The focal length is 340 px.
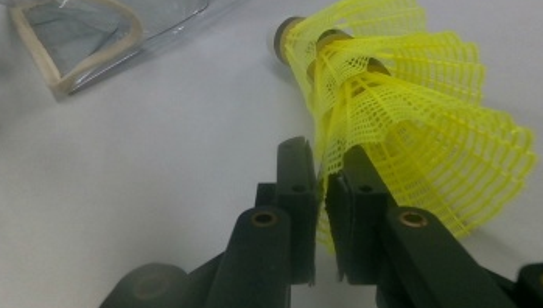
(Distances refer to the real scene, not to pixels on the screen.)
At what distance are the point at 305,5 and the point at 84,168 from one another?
0.168 m

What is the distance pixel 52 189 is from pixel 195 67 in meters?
0.103

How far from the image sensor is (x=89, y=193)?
172 mm

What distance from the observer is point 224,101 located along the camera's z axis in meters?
0.188

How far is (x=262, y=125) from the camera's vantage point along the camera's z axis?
0.562 ft

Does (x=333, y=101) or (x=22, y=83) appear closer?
(x=333, y=101)

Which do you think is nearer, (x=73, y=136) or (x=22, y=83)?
(x=73, y=136)

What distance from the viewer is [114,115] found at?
0.664ft

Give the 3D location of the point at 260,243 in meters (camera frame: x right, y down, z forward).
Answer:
(-0.002, 0.016, 0.062)

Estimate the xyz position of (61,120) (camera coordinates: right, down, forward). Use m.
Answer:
(-0.128, -0.021, 0.212)

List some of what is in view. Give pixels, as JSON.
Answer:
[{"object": "shuttlecocks", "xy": [394, 105]}]

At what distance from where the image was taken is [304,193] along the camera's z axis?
0.247 feet

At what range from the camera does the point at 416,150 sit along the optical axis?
0.410 feet

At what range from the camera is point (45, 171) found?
0.619ft

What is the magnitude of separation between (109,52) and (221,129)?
110mm

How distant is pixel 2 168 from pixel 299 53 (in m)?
0.181

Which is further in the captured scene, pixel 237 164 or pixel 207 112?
pixel 207 112

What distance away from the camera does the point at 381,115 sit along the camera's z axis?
0.095 meters
